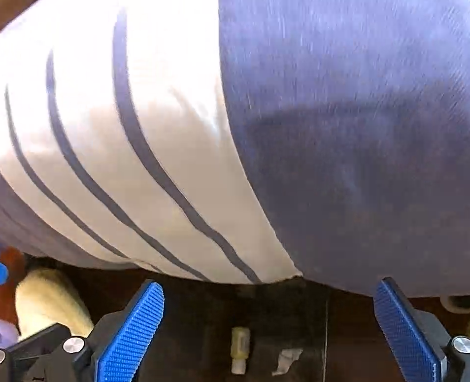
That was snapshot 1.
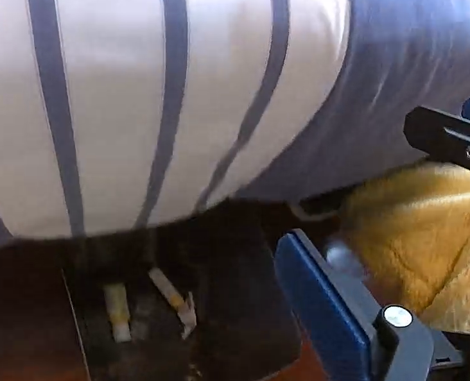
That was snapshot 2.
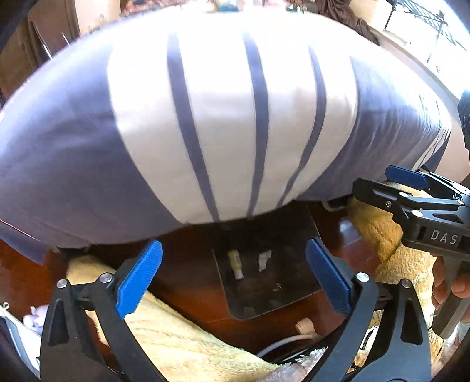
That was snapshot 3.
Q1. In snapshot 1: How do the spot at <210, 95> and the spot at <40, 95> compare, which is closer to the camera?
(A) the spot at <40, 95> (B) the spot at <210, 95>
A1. (B) the spot at <210, 95>

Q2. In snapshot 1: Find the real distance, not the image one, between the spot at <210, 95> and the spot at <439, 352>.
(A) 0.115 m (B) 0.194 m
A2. (A) 0.115 m

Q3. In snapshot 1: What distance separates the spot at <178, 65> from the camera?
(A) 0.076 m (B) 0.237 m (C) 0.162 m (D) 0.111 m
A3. (D) 0.111 m

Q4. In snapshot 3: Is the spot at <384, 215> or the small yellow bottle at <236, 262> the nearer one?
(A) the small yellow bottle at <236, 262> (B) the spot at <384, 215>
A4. (B) the spot at <384, 215>

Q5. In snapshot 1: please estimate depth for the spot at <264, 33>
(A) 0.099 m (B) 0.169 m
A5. (A) 0.099 m

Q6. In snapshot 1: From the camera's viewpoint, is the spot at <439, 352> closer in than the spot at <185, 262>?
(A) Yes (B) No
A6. (A) Yes

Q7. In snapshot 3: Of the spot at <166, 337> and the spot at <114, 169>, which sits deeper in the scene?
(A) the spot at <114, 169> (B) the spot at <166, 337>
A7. (B) the spot at <166, 337>

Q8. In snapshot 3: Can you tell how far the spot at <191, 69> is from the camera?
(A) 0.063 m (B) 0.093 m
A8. (B) 0.093 m

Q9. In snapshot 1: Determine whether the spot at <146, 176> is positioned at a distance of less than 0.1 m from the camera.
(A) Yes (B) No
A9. (B) No

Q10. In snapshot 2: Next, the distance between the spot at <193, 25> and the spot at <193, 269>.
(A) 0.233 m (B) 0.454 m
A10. (B) 0.454 m

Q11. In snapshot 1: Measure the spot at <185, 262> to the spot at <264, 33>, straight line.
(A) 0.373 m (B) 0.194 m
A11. (B) 0.194 m

